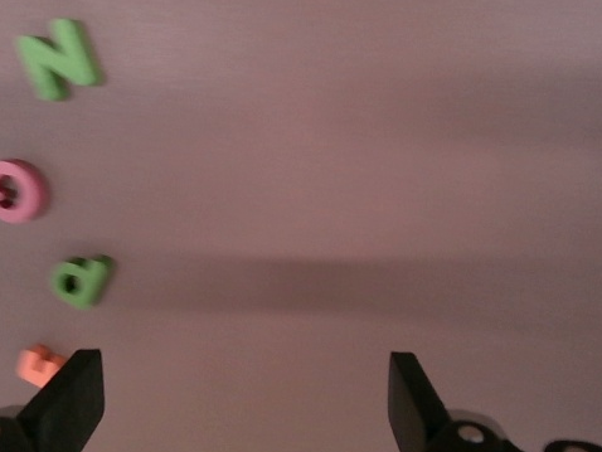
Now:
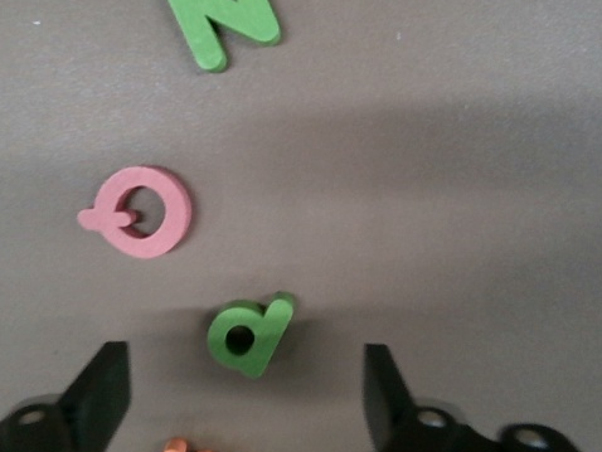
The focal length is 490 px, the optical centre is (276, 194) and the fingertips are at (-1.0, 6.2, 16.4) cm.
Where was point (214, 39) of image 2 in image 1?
[51, 80]
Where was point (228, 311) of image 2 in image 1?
[65, 265]
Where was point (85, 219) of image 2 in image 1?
out of view
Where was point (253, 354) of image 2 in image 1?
[81, 294]
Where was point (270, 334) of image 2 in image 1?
[93, 283]
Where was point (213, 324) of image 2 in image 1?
[53, 271]
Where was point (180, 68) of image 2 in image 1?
[30, 97]
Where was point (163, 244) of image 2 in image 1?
[24, 215]
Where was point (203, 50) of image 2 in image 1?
[41, 87]
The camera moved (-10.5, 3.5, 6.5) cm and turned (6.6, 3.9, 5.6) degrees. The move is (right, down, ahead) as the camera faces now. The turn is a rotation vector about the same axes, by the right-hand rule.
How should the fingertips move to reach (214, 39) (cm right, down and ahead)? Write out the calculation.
Same point in image 1: (51, 80)
Lens distortion: small
With the camera's turn undone = (51, 80) rotated by (-6.6, -3.9, -5.6) degrees = (6, 160)
Parallax in x = 6 - 214 = -208 px
Pixels from centre = 6 - 276 = -270 px
Depth = (focal length * move right - pixels from centre * move ahead) / parallax = (490 * (-10.5) - (-270) * 6.5) / (-208) = (-5145 - (-1755)) / (-208) = -3390 / (-208) = 16.3 cm
Right of the camera = (x - centre x) * depth / focal length = (214 - 276) * 16.3 / 490 = -2.1 cm
Down from the camera = (y - centre y) * depth / focal length = (39 - 194) * 16.3 / 490 = -5.2 cm
From the fingertips = (right, down, depth) - fingertips = (-2.1, -5.2, 16.3) - (-1.0, 6.2, 16.4) = (-1.1, -11.4, -0.1) cm
Is that point where the fingertips would close? no
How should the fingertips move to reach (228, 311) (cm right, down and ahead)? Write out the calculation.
Same point in image 1: (65, 265)
Lens distortion: small
With the camera's turn undone = (65, 265) rotated by (-6.6, -3.9, -5.6) degrees = (29, 351)
Parallax in x = 29 - 228 = -199 px
Pixels from centre = 29 - 276 = -247 px
Depth = (focal length * move right - pixels from centre * move ahead) / parallax = (490 * (-10.5) - (-247) * 6.5) / (-199) = (-5145 - (-1605.5)) / (-199) = -3539.5 / (-199) = 17.8 cm
Right of the camera = (x - centre x) * depth / focal length = (228 - 276) * 17.8 / 490 = -1.7 cm
Down from the camera = (y - centre y) * depth / focal length = (311 - 194) * 17.8 / 490 = 4.3 cm
From the fingertips = (right, down, depth) - fingertips = (-1.7, 4.3, 17.8) - (-1.0, 6.2, 16.4) = (-0.7, -1.9, 1.4) cm
Is that point where the fingertips would close? no
